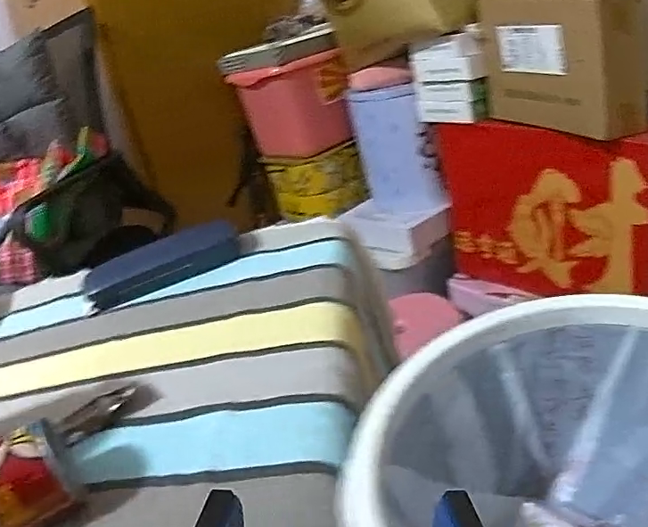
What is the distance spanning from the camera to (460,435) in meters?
0.300

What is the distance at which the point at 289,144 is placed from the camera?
44.54 inches

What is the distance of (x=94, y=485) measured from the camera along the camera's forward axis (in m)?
0.256

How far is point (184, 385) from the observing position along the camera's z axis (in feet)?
1.056

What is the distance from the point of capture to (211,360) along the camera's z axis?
0.340 m

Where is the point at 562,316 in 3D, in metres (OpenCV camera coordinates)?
(0.140, 0.027, 0.301)

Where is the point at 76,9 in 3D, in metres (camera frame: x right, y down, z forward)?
(-0.508, -0.558, 0.984)

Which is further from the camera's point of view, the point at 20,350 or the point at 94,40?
the point at 94,40

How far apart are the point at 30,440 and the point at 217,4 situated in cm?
110.5

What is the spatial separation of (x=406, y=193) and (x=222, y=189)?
0.423 metres

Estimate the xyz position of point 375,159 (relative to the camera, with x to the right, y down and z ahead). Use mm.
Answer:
(100, -208, 1071)

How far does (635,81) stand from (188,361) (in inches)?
28.33

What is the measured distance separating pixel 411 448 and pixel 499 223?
74.4 centimetres

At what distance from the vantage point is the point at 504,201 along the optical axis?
2.978 ft

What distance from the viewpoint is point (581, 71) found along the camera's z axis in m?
0.672

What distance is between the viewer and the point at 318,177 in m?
1.134

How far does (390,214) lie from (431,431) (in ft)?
2.655

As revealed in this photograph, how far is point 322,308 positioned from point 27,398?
8.97 inches

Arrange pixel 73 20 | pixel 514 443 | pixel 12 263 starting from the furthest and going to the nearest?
pixel 73 20 → pixel 12 263 → pixel 514 443

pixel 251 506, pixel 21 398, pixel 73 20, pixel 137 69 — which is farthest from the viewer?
pixel 137 69

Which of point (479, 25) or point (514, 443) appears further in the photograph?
point (479, 25)

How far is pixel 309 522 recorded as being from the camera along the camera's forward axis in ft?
0.684

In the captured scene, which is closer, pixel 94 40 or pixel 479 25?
pixel 479 25
